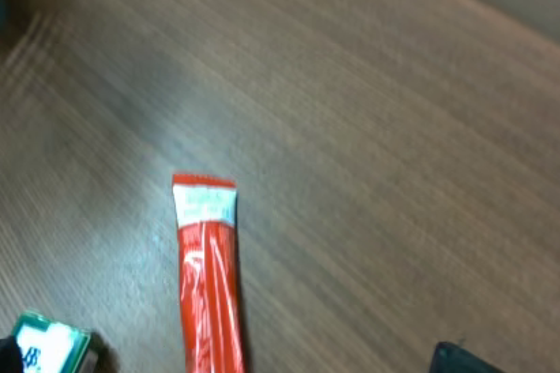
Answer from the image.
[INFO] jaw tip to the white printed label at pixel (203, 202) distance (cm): 13
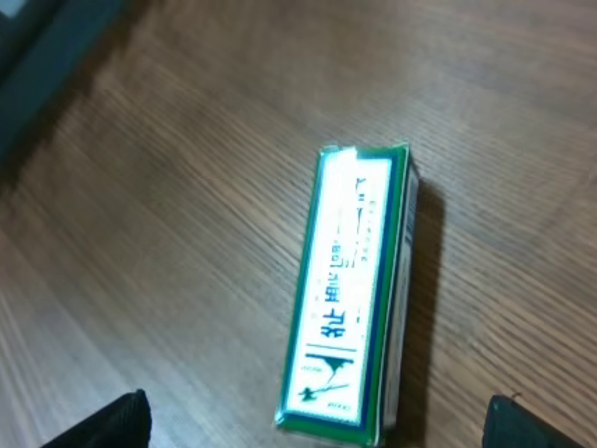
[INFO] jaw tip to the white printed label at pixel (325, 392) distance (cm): 4
